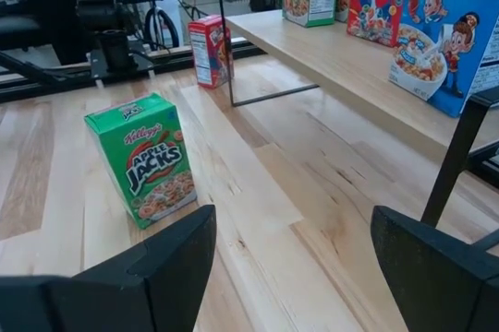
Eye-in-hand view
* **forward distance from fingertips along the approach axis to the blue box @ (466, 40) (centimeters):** 9.2
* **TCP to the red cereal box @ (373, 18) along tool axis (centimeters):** 25.8
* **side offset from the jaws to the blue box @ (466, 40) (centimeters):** right: 10.5
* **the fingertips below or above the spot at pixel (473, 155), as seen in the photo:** below
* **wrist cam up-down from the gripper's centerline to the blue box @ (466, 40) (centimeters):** up: 6.5
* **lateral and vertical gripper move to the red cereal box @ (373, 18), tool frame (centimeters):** right: 10.2 / up: 9.4
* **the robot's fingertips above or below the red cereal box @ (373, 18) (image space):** below
